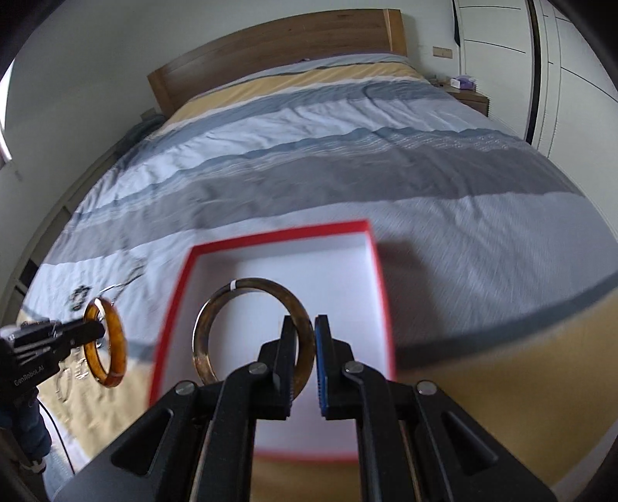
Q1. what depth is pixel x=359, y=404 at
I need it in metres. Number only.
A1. 0.061

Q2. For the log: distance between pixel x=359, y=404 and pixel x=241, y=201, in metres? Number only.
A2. 0.341

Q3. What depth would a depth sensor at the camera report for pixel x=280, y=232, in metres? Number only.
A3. 0.243

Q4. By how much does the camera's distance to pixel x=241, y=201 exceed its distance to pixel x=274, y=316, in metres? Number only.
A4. 0.128

